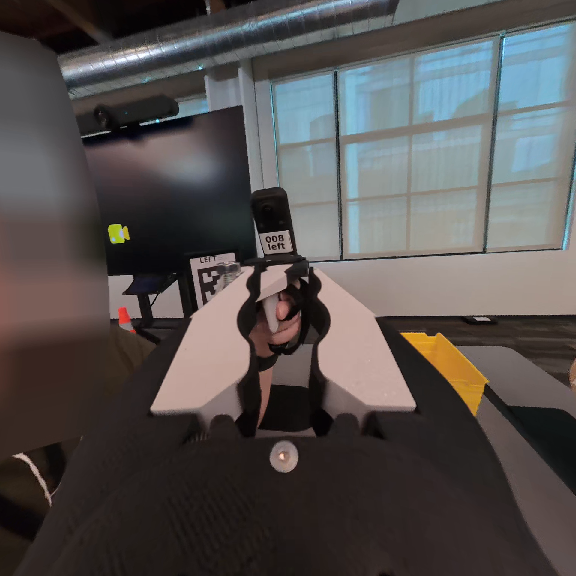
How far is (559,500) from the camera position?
1.076 ft

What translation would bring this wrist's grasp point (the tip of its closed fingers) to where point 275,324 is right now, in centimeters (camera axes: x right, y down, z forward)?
(-1.0, 4.7, 7.3)

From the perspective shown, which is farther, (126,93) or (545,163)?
(126,93)

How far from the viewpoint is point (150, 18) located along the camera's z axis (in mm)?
2470

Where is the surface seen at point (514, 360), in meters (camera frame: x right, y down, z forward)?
(0.611, 0.197, 0.653)

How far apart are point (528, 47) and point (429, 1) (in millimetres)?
1368

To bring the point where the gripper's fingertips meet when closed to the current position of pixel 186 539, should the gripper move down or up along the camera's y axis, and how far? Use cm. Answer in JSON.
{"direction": "down", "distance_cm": 5.5}

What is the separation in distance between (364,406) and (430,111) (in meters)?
3.423

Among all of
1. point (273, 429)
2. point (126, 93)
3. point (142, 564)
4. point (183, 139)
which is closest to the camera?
point (142, 564)

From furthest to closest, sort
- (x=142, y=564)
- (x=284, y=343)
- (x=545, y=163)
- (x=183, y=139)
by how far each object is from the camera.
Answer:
1. (x=545, y=163)
2. (x=183, y=139)
3. (x=284, y=343)
4. (x=142, y=564)

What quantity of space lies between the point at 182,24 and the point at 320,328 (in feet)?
10.116

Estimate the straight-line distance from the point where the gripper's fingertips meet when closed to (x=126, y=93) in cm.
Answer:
392.1

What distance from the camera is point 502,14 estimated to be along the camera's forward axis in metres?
2.175

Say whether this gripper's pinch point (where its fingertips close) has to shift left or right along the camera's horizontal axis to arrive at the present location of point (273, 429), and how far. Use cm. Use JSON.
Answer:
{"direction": "left", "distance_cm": 2.8}

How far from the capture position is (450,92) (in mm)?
2456

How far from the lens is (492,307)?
2742 mm

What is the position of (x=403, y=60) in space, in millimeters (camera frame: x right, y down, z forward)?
(1175, -2324, 2468)

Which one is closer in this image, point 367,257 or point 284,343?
point 284,343

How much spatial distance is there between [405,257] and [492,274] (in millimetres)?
923

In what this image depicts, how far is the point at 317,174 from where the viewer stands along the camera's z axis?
286.2 cm

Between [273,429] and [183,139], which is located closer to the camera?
[273,429]

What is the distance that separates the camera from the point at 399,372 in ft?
0.236

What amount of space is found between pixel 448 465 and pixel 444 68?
3.602 m

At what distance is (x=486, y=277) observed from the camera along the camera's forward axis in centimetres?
269.5

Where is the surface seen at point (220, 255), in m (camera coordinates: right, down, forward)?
(-0.276, -0.131, 0.985)

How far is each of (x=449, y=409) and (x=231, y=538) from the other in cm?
5.7

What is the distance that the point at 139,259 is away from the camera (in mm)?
1747
